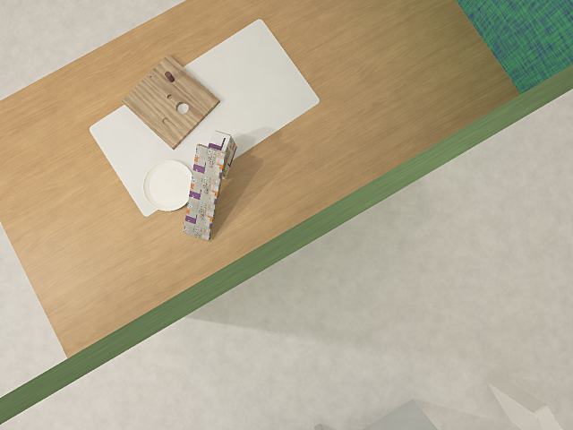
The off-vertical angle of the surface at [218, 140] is 90°.
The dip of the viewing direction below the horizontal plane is 84°.
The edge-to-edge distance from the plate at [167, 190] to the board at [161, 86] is 0.032m.
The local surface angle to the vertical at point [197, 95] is 90°.
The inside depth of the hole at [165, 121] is 0.004m.
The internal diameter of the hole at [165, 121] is 0.019m.
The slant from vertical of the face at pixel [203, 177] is 60°.
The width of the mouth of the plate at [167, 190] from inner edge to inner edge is 0.138m.
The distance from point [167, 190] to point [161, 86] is 0.297m.
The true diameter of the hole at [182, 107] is 0.036m.
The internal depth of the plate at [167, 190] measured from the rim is 0.009m.
